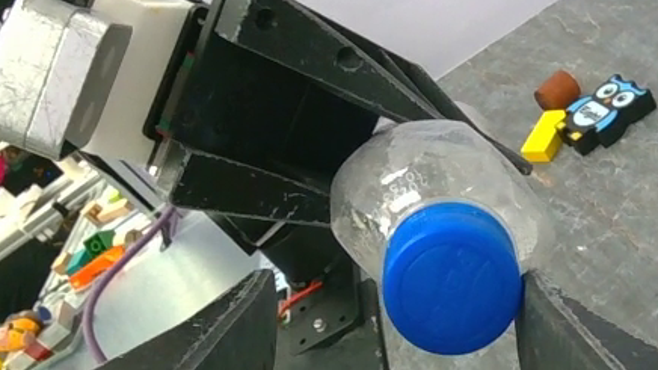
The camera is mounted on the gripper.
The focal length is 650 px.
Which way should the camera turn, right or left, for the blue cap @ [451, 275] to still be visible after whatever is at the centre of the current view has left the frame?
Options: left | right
right
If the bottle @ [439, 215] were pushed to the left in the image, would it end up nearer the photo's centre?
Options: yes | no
yes
